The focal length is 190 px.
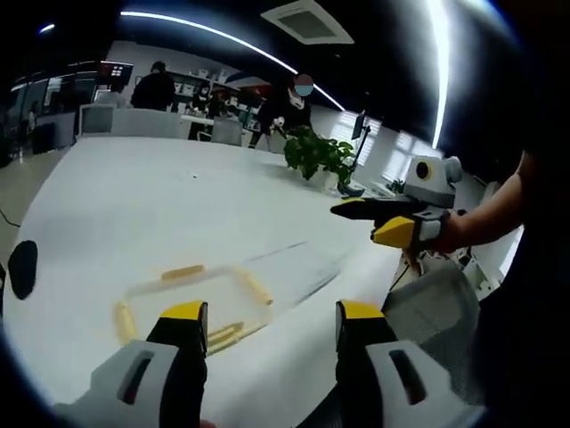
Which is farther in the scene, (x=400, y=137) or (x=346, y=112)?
(x=346, y=112)

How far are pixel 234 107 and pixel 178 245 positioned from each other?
17.212ft

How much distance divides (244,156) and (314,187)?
43.0 centimetres

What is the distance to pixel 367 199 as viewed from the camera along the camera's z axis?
9.46 inches

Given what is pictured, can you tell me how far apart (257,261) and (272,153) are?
1.221 m

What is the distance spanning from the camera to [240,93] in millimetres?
4294

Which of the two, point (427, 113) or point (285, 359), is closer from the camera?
point (285, 359)

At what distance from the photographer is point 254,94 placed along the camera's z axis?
4436mm

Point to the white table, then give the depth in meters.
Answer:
[134, 196], 0.327 meters

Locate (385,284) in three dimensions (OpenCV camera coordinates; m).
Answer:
(0.252, 0.167, 0.383)

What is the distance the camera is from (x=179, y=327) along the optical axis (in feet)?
0.229

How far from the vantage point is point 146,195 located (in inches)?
13.77

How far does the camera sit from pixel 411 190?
0.758ft

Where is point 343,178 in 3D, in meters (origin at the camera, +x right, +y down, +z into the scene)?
(0.301, -0.177, 0.861)

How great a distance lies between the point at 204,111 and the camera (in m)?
3.996

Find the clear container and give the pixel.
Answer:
(191, 294)

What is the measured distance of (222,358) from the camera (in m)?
0.150

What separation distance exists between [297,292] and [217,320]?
0.135 metres

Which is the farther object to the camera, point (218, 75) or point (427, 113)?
point (218, 75)
